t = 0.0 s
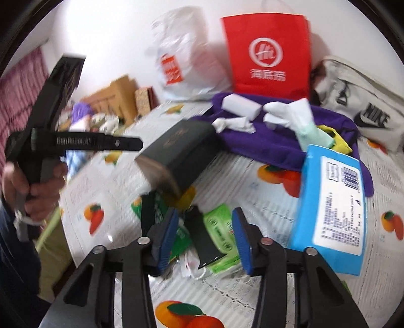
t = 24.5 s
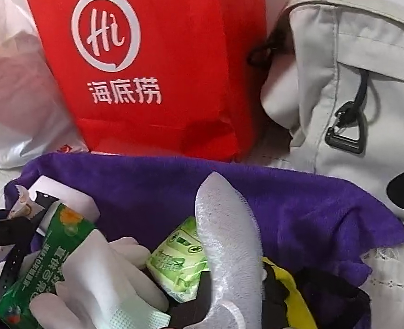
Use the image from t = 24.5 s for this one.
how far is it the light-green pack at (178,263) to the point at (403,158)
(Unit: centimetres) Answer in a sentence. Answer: My estimate is 17.5 cm.
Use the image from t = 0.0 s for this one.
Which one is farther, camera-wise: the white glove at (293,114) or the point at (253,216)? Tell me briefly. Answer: The white glove at (293,114), I'd say.
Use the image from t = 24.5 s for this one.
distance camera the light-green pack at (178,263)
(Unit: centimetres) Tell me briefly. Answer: 16.1 cm, roughly.
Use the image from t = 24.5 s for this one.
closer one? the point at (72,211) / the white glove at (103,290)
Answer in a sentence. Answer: The white glove at (103,290) is nearer.
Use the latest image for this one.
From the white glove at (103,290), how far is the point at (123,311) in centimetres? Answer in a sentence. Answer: The distance is about 1.6 cm.
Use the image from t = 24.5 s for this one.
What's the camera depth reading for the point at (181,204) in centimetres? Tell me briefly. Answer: About 25.6 cm from the camera.
